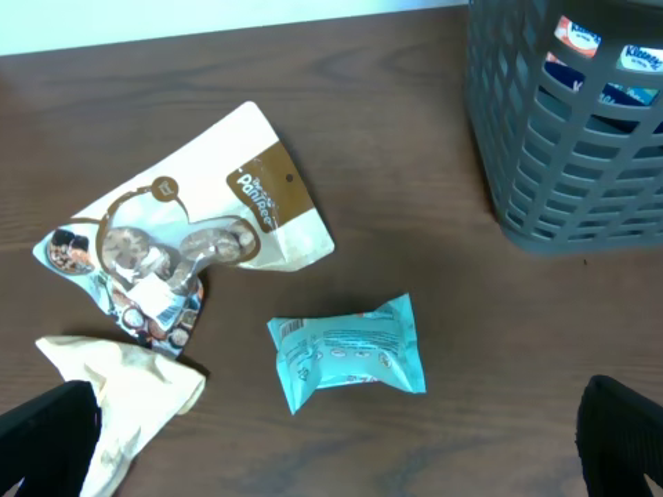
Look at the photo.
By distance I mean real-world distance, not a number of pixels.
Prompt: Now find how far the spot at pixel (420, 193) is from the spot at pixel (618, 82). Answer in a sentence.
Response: I get 0.249 m.

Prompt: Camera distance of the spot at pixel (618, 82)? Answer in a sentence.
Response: It's 0.213 m away.

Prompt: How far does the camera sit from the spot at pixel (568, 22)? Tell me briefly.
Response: Depth: 0.209 m.

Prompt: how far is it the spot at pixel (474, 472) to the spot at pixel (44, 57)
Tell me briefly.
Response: Roughly 0.773 m.

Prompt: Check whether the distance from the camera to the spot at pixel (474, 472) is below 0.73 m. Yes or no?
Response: yes

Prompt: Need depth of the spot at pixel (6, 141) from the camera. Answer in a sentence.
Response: The camera is 0.569 m from the spot at pixel (6, 141).

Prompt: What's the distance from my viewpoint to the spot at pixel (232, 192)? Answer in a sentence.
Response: It's roughly 0.418 m from the lens.

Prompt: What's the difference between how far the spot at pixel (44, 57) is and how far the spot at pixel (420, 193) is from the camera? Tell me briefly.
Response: Looks like 0.193 m.

